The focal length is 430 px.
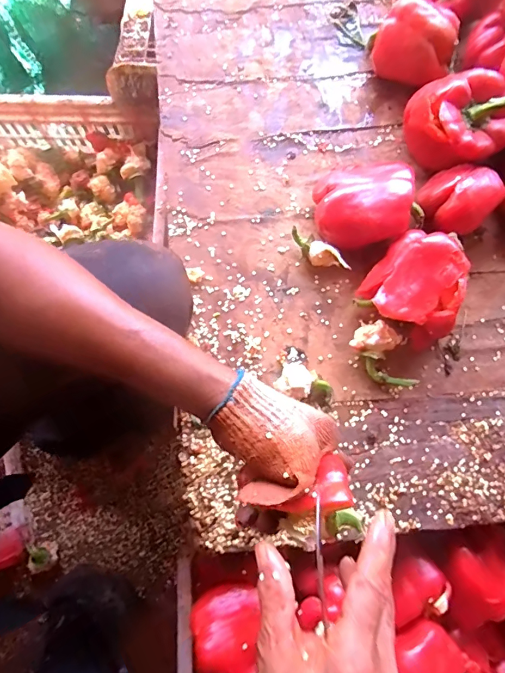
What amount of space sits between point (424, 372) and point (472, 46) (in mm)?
429

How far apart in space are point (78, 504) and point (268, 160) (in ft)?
2.22

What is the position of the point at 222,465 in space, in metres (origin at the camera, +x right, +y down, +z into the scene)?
(-0.033, 0.141, 0.464)

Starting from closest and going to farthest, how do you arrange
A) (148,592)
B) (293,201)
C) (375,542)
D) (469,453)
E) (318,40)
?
(375,542) → (469,453) → (293,201) → (318,40) → (148,592)

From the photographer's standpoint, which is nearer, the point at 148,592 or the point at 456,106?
the point at 456,106

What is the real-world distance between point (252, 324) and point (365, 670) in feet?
1.10

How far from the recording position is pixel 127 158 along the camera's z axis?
67.6 cm

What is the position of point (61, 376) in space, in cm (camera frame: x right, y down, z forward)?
(-19.2, 4.0, 42.5)

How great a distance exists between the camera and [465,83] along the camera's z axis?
47.0 cm

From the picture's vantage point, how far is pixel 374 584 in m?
0.26

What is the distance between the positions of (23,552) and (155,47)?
824 millimetres

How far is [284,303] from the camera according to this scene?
0.51 m

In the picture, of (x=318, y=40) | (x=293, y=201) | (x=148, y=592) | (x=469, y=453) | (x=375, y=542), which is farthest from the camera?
(x=148, y=592)

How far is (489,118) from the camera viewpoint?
48.2 centimetres

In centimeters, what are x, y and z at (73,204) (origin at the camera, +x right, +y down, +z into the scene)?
(-29.5, -21.7, 69.9)

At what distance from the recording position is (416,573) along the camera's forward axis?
484mm

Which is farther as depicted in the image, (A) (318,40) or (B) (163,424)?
(B) (163,424)

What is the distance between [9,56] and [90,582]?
2.981ft

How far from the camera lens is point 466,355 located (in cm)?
49.9

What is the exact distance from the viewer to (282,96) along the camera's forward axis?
0.57 metres

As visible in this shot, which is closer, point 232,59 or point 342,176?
point 342,176

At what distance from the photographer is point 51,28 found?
859mm

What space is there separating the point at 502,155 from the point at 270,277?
386mm
